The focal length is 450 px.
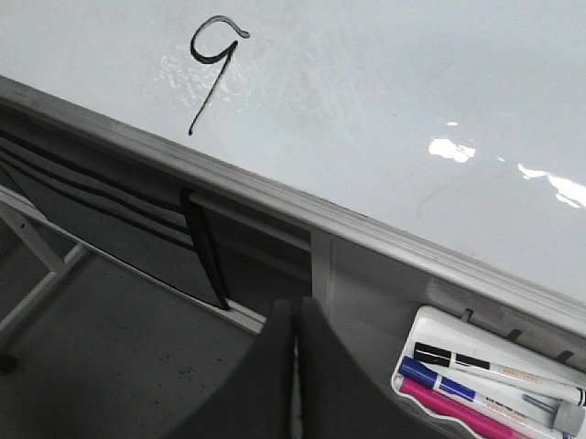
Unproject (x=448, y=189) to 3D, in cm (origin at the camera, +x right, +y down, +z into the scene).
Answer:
(9.3, -1.2, 27.7)

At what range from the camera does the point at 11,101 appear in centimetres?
41.3

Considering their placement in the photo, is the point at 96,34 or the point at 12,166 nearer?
the point at 96,34

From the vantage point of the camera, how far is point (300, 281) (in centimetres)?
50.2

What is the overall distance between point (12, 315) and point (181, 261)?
769mm

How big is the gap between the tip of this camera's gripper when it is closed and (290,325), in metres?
0.020

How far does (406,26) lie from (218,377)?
0.989 meters

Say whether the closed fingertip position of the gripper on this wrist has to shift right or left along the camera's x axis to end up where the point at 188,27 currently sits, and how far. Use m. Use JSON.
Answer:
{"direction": "left", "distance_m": 0.080}

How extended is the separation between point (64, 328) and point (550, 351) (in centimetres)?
115.9

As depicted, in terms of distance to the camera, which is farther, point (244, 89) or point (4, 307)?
point (4, 307)

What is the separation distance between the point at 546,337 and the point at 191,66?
34.8cm

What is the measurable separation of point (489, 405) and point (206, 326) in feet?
2.923

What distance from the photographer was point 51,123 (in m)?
0.410

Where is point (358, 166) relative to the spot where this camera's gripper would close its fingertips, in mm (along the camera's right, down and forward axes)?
(40, -60, 180)

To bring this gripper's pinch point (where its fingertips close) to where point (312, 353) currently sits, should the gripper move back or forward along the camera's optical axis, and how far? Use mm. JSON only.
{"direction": "back", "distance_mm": 31}

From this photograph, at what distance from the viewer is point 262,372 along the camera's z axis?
0.261 feet

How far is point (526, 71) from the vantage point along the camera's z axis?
9.85 inches

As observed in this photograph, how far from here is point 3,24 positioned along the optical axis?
1.315 ft

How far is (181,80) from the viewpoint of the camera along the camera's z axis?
341mm

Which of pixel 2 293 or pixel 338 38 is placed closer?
pixel 338 38

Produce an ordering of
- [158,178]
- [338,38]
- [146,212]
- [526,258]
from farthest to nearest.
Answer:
[146,212] > [158,178] > [338,38] > [526,258]

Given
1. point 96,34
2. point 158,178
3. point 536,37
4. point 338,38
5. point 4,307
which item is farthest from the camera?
point 4,307

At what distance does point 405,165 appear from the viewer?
285mm

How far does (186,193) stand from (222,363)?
2.413 ft

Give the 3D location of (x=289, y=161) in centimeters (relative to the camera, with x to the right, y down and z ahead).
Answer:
(-0.5, -3.4, 31.6)

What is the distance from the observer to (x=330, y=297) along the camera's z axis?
48.4cm

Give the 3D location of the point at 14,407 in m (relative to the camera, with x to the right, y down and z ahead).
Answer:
(-0.668, 0.468, 1.066)
